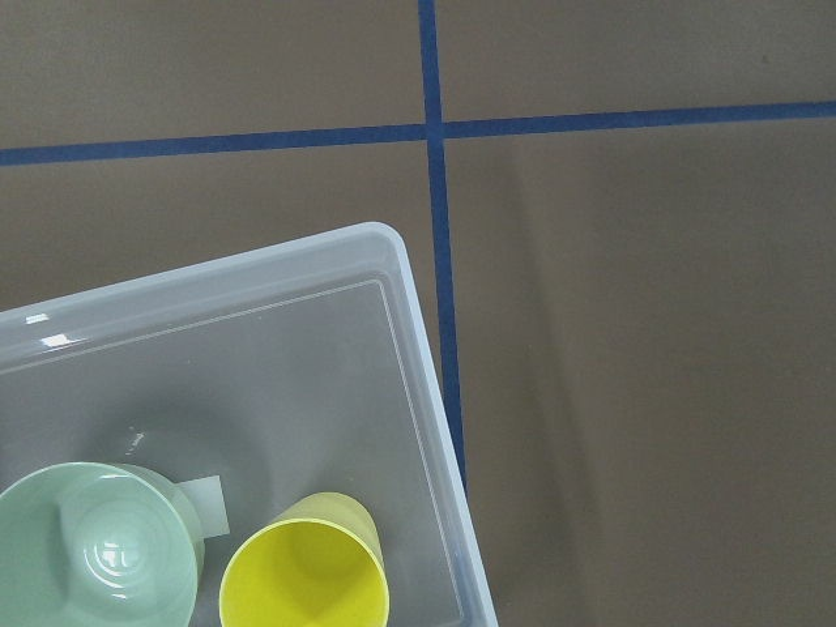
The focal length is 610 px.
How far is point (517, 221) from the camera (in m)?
0.364
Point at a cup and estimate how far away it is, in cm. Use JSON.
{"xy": [303, 575], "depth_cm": 35.0}
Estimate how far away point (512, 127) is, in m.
0.365
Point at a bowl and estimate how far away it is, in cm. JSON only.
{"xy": [97, 547], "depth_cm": 34.8}
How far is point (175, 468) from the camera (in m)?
0.356
